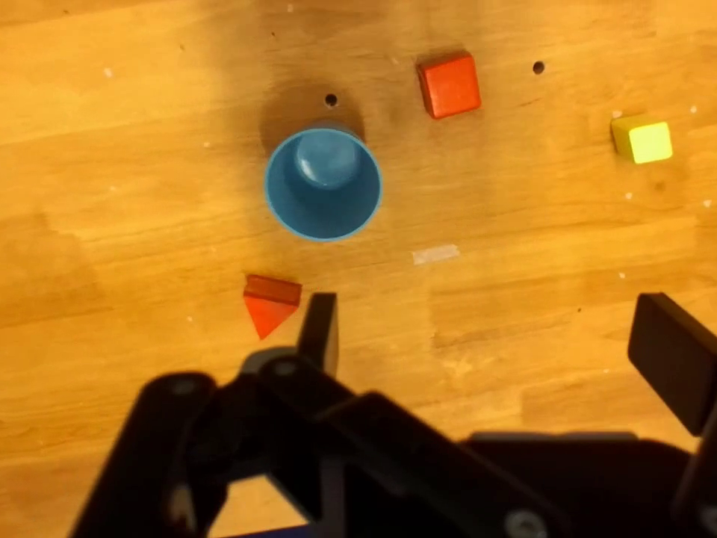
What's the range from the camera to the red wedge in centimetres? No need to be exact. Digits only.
49
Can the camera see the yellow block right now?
yep
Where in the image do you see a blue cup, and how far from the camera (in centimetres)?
column 323, row 184, 47 cm
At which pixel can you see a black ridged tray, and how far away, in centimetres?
black ridged tray not found
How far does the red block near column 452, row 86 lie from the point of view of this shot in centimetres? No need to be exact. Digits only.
41
